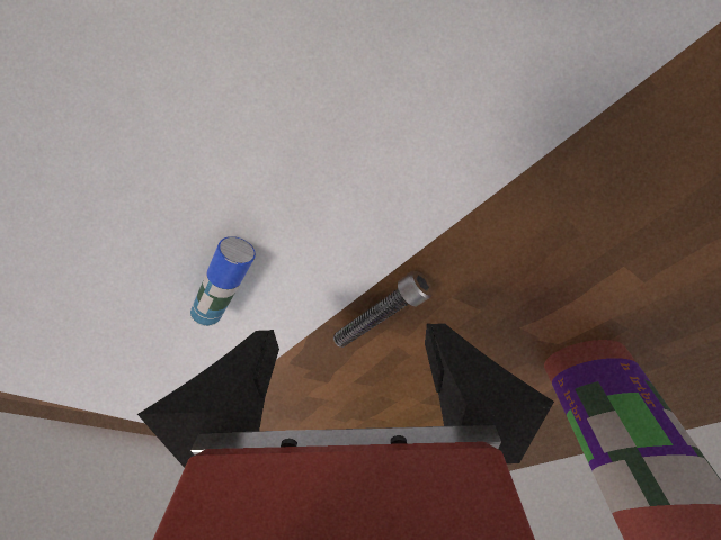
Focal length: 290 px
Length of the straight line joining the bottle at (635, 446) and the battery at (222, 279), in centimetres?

25.6 centimetres

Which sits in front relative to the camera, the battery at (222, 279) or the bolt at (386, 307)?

The battery

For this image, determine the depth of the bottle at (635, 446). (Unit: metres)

0.171 metres

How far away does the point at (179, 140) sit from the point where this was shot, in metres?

0.118 metres

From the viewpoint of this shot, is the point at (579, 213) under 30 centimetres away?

Yes

